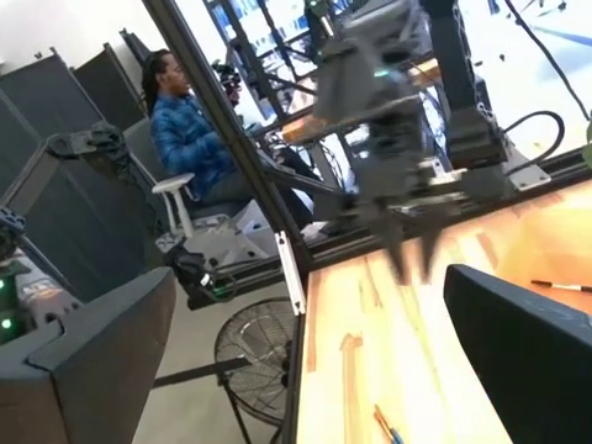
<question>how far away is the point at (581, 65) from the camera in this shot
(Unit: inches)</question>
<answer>112.9 inches</answer>
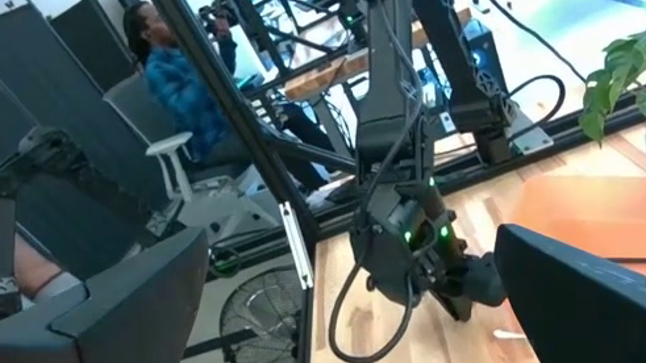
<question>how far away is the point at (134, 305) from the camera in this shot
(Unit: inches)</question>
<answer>2.8 inches</answer>
